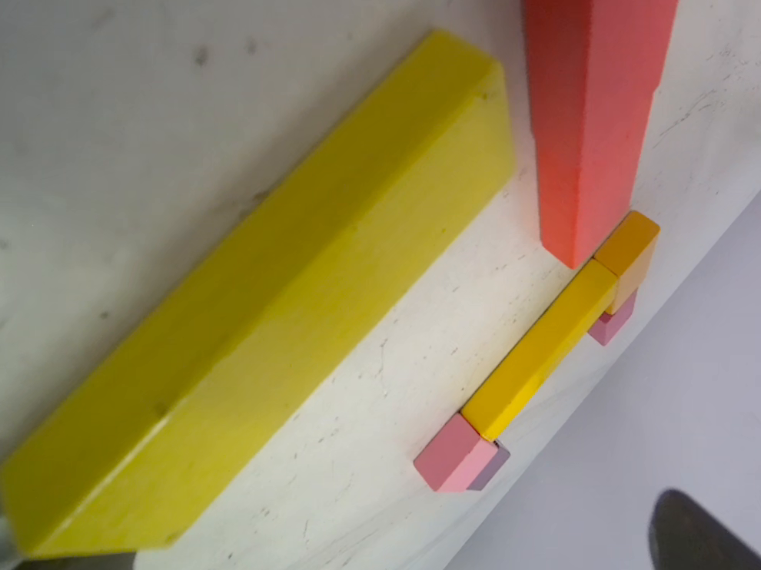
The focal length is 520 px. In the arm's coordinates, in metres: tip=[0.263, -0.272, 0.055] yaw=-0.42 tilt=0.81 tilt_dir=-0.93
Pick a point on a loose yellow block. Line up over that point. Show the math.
Loose yellow block: at (249, 316)
Spot straight below the gripper: (286, 377)
Error right in the image ~ -0.007 m
Error up in the image ~ 0.045 m
Image right, in the arm's axes = (cos(yaw), sin(yaw)) = (cos(-0.42), sin(-0.42)) = (0.913, -0.408)
Image up, in the arm's axes = (-sin(yaw), cos(yaw)) = (0.408, 0.913)
Move = error right * image right + error up * image up = -0.007 * (0.913, -0.408) + 0.045 * (0.408, 0.913) = (0.012, 0.044) m
Goal = tip + move = (0.263, -0.272) + (0.012, 0.044) = (0.275, -0.228) m
Distance to move = sqrt(0.012**2 + 0.044**2) = 0.046 m
Already lined up (within 0.02 m)? 0.046 >= 0.02, so no
